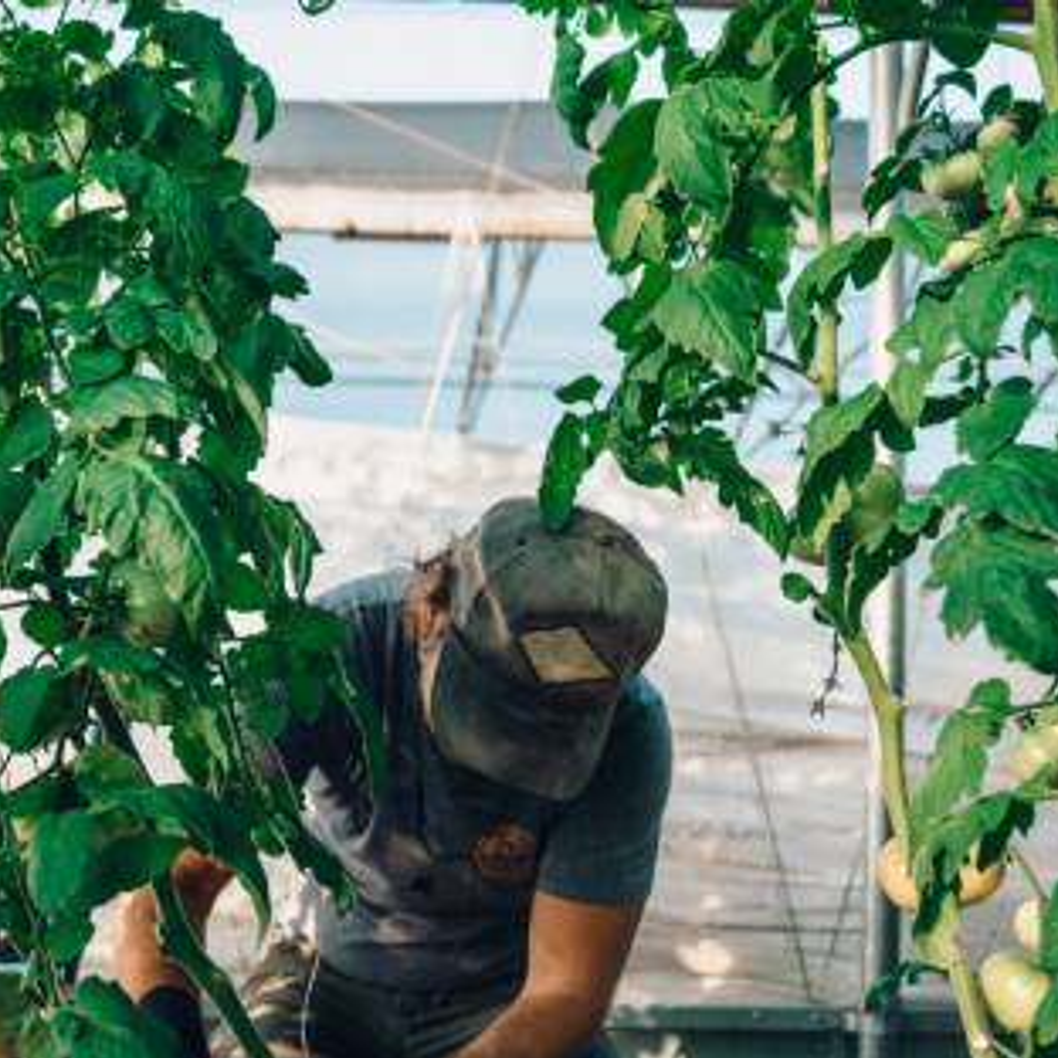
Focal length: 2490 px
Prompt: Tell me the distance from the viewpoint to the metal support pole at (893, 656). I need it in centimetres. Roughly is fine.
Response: 297 cm.

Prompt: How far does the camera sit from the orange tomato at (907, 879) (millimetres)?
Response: 1925 mm.

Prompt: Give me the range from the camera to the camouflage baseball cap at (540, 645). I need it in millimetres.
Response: 2068 mm.

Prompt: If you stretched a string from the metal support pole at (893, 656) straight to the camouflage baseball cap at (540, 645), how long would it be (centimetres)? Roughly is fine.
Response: 103 cm.

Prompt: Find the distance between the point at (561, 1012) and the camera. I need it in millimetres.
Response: 2296 mm.

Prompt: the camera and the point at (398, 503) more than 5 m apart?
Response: No.

